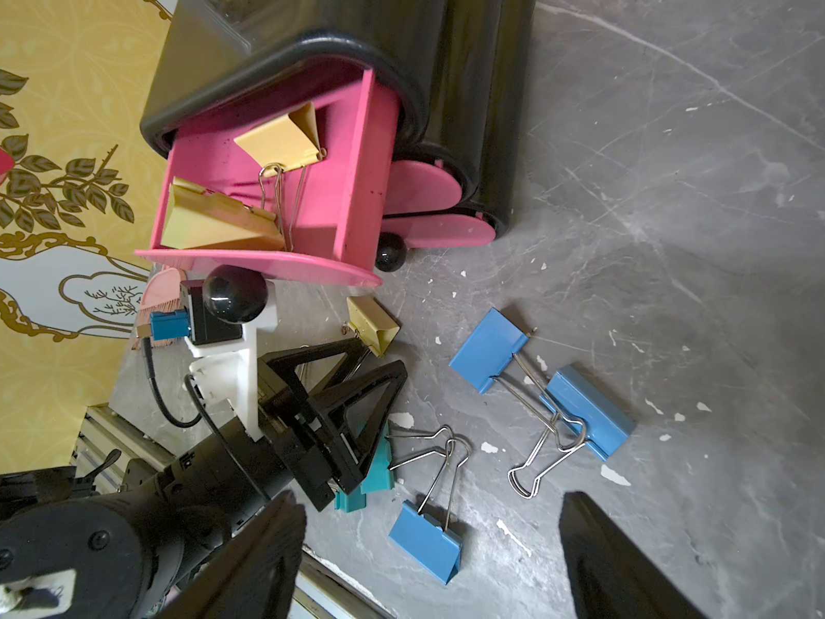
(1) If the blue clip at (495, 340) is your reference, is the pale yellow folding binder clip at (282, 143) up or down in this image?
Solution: up
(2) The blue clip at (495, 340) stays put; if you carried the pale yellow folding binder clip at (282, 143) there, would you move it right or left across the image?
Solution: right
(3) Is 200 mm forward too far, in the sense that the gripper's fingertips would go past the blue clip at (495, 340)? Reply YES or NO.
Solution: YES
